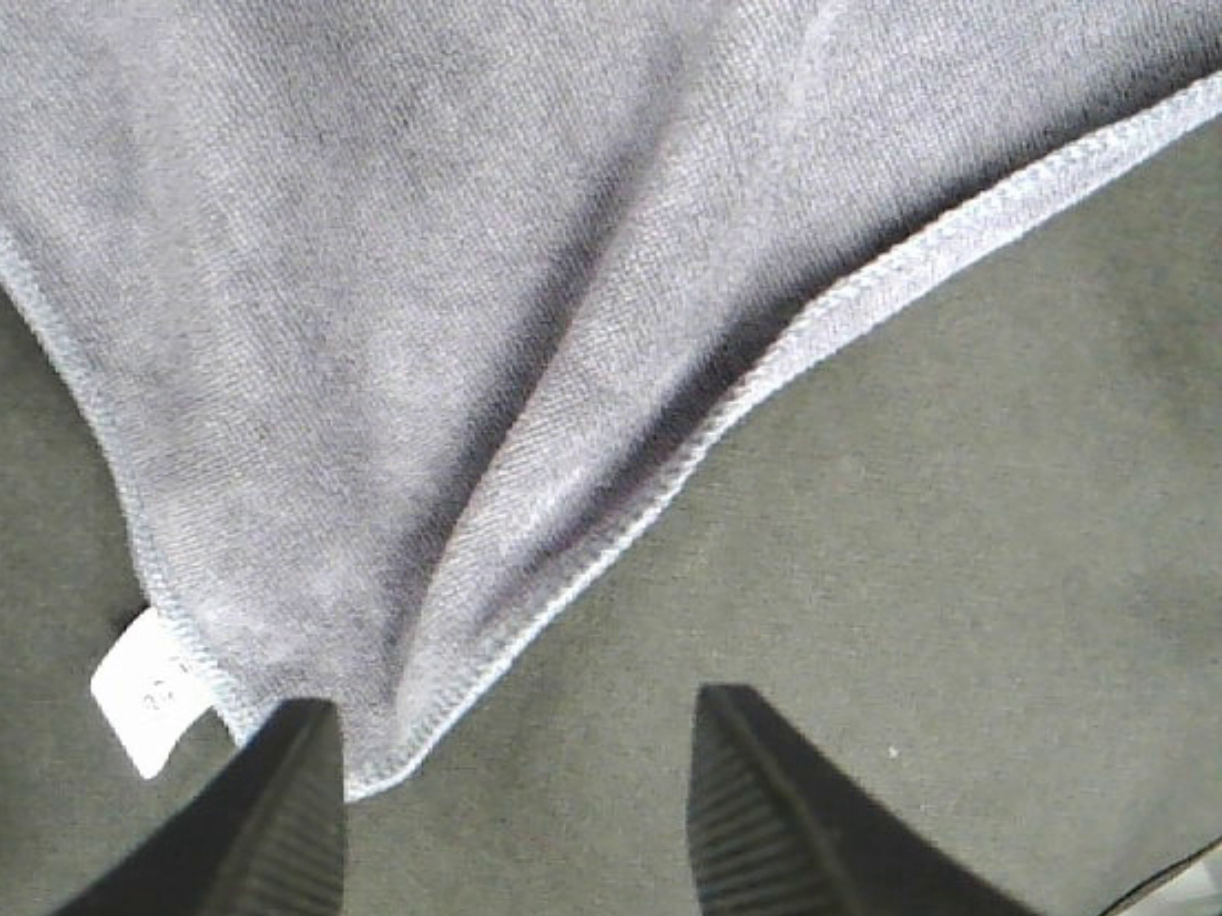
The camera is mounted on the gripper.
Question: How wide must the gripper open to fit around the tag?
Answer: 0.020 m

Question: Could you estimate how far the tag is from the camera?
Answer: 0.219 m

